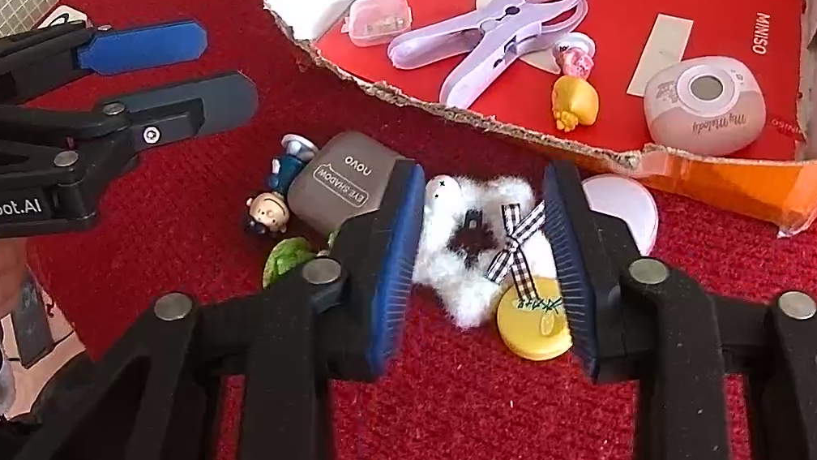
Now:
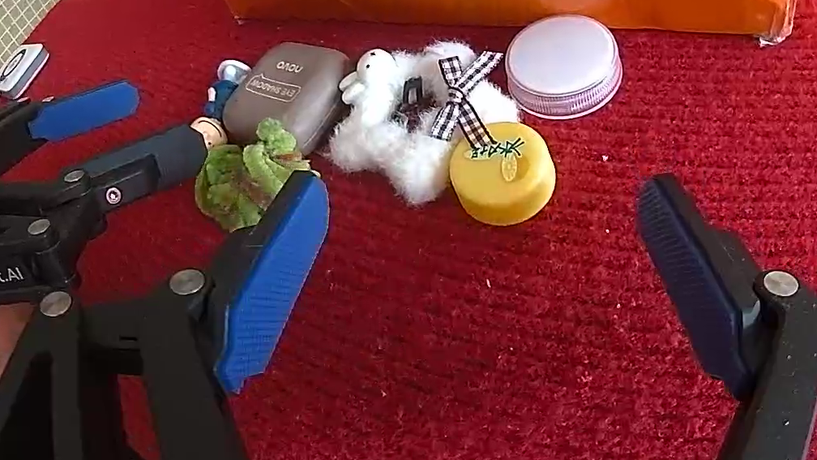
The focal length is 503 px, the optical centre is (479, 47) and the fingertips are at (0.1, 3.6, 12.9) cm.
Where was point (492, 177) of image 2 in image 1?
[531, 328]
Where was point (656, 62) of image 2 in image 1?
[686, 233]
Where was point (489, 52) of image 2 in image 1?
[547, 200]
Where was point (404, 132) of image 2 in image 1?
[461, 267]
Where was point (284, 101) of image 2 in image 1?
[351, 204]
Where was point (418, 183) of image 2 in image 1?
[468, 313]
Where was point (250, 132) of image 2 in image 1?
[318, 226]
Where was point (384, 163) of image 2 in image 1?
[441, 291]
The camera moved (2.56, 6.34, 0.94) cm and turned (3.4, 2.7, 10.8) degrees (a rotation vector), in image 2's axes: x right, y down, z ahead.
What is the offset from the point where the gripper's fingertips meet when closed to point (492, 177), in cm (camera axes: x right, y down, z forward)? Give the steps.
Same point in image 1: (531, 328)
Lens distortion: too large to triangulate
Depth by eye ≈ 13.7 cm
Right of the camera = (x − centre x) × depth ÷ focal length = (492 − 479) × 13.7 ÷ 503 = 0.4 cm
Down from the camera = (y − centre y) × depth ÷ focal length = (177 − 47) × 13.7 ÷ 503 = 3.5 cm
Offset = (right, down, depth) − fingertips = (0.4, 3.5, 13.7) − (0.1, 3.6, 12.9) = (0.3, -0.1, 0.8) cm
Between the fingers? maybe
